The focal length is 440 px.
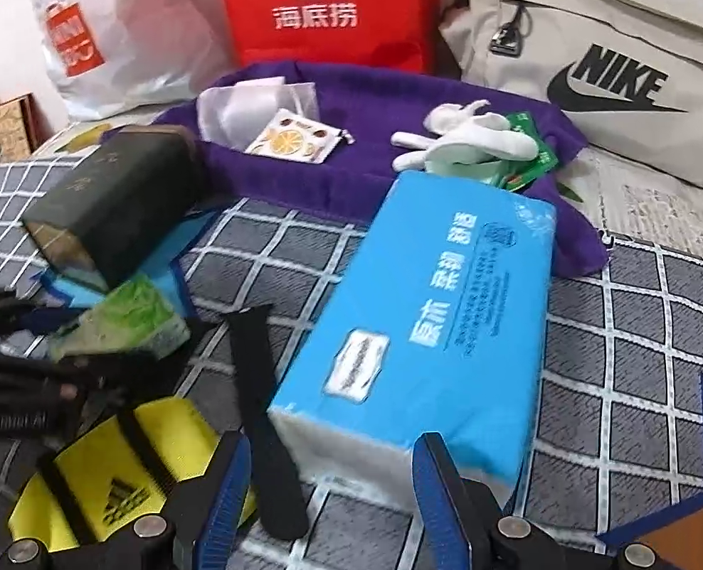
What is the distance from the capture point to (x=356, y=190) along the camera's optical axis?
0.27m

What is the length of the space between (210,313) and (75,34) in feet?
1.36

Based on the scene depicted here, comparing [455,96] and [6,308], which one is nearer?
[6,308]

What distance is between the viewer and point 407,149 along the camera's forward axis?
13.79 inches

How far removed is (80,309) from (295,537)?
0.17 metres

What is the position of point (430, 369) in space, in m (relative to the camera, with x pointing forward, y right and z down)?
(0.144, 0.027, 0.028)

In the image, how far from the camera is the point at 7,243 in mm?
321

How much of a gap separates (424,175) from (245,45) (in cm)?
36.9

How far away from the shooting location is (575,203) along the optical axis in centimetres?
30.7

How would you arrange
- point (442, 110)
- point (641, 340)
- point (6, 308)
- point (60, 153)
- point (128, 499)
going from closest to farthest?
point (128, 499)
point (6, 308)
point (641, 340)
point (442, 110)
point (60, 153)

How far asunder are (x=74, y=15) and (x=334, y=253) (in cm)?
42.7

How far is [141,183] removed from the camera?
26.0 cm

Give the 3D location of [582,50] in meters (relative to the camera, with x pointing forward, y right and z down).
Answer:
(0.325, 0.214, -0.224)

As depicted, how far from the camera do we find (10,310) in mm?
184

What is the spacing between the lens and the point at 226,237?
0.938 ft

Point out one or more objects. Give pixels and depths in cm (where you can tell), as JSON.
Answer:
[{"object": "blue tissue pack", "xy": [430, 339], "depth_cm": 15.2}, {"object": "dark green tin", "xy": [117, 211], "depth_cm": 24.6}, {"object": "black strap", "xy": [266, 424]}]

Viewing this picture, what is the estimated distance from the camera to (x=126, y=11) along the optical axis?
367 mm

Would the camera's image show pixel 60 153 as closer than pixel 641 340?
No
